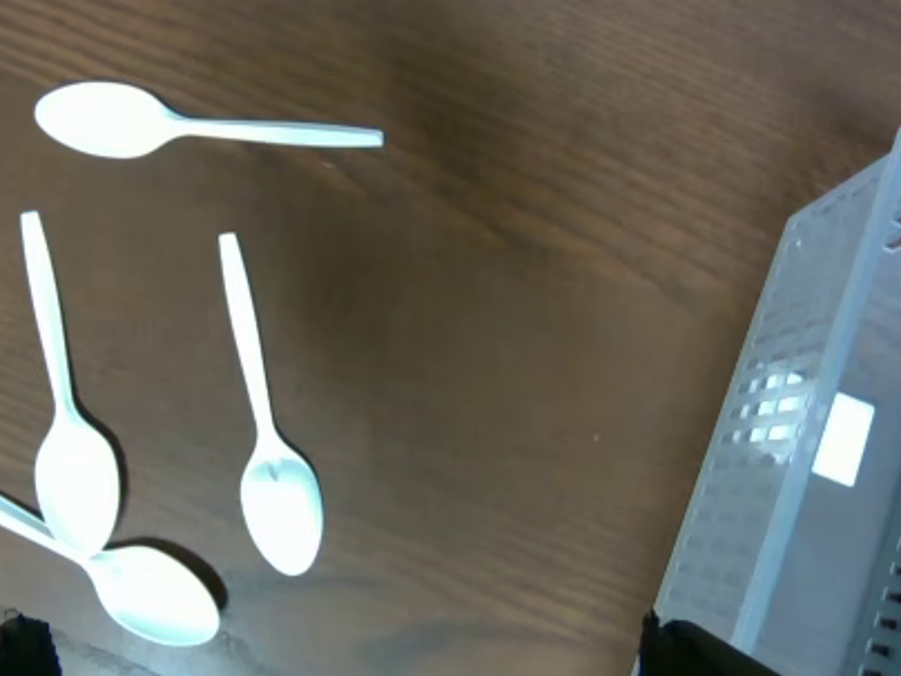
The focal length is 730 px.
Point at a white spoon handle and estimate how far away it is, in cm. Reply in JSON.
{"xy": [32, 233], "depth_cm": 35.3}
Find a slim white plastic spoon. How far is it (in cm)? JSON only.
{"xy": [154, 599], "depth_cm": 33.7}
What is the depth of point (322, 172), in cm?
37.0
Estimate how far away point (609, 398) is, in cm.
37.2
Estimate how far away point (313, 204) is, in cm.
36.8
